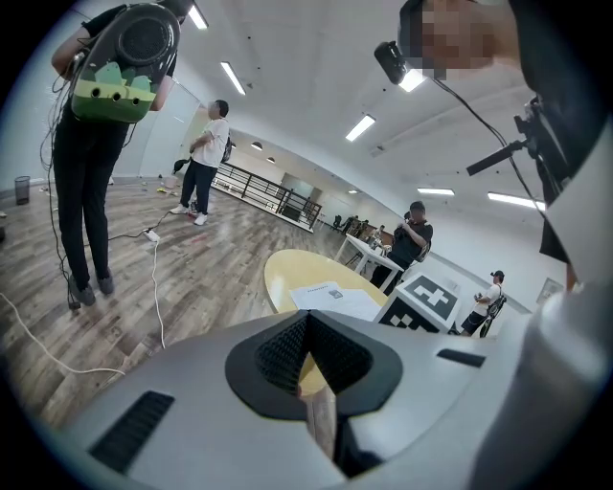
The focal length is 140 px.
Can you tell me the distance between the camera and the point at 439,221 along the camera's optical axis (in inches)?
156.24

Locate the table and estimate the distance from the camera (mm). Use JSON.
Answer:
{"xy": [288, 273], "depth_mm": 438}

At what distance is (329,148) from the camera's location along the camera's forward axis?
407.9 centimetres

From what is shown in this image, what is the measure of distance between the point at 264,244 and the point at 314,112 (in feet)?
13.575

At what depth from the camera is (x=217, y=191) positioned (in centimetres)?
394.8

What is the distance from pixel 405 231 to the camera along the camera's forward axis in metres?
1.704

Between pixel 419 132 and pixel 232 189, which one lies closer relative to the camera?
pixel 419 132

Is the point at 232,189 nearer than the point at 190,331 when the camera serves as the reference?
No

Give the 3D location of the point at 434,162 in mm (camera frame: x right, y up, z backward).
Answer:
(3221, 2035, -2708)

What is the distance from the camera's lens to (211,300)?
36.22 inches

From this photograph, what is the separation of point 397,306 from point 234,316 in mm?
1114

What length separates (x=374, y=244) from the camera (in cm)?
195.6

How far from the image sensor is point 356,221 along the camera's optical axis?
5.390 m

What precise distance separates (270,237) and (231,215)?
3.156 feet

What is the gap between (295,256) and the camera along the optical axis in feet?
1.911

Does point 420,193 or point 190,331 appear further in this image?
point 420,193

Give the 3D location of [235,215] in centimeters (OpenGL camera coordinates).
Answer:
(-152.7, 54.7, -282.7)

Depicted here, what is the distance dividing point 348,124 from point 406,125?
1.680m
